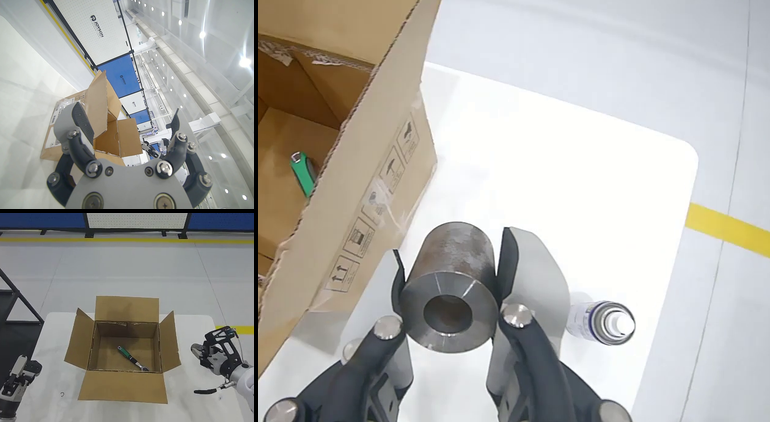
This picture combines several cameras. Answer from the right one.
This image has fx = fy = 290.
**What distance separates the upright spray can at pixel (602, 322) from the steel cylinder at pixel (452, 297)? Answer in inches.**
9.4

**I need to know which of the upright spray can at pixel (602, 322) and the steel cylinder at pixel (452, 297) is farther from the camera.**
upright spray can

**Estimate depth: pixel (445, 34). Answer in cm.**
134.0

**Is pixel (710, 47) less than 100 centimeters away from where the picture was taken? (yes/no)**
no

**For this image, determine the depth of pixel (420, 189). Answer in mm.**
398

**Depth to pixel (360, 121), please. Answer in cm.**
16.5

